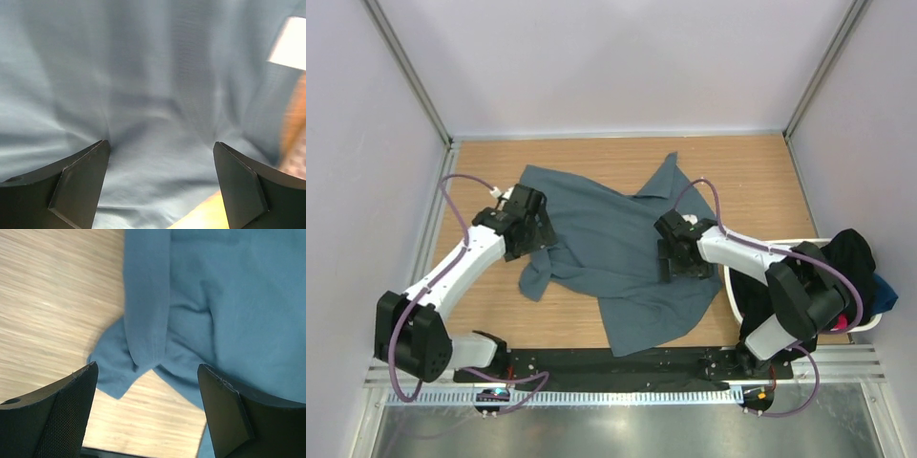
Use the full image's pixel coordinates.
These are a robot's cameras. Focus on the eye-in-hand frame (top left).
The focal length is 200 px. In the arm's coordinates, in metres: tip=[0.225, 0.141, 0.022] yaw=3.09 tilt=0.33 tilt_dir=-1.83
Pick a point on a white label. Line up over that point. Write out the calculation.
White label: pixel (300, 46)
Going straight down, the gripper lands at: (159, 135)
Offset right in the picture ≈ 0.094 m
Offset up in the picture ≈ 0.069 m
Picture right, in the arm's axes = (cos(yaw), sin(yaw)) = (cos(3.09), sin(3.09)) = (-0.999, 0.052)
Picture up, in the arm's axes = (-sin(yaw), cos(yaw)) = (-0.052, -0.999)
Move = offset right × picture right + offset up × picture up = 0.094 × (-0.999, 0.052) + 0.069 × (-0.052, -0.999) = (-0.097, -0.064) m
Goal = tip + move = (0.225, 0.141) + (-0.097, -0.064) = (0.128, 0.077) m
Length of the move = √((-0.097)² + (-0.064)²) = 0.116 m
Already lined up (within 0.02 m)? 0.116 ≥ 0.02, so no
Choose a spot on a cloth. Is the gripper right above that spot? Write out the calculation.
Cloth: pixel (153, 76)
Going straight down, the gripper lands at: (159, 135)
Offset right in the picture ≈ -0.004 m
Offset up in the picture ≈ 0.050 m
Picture right, in the arm's axes = (cos(yaw), sin(yaw)) = (cos(3.09), sin(3.09)) = (-0.999, 0.052)
Picture up, in the arm's axes = (-sin(yaw), cos(yaw)) = (-0.052, -0.999)
Move = offset right × picture right + offset up × picture up = -0.004 × (-0.999, 0.052) + 0.050 × (-0.052, -0.999) = (0.001, -0.050) m
Goal = tip + move = (0.225, 0.141) + (0.001, -0.050) = (0.226, 0.091) m
Length of the move = √(0.001² + (-0.050)²) = 0.050 m
Lined up (within 0.02 m)? 0.050 ≥ 0.02, so no
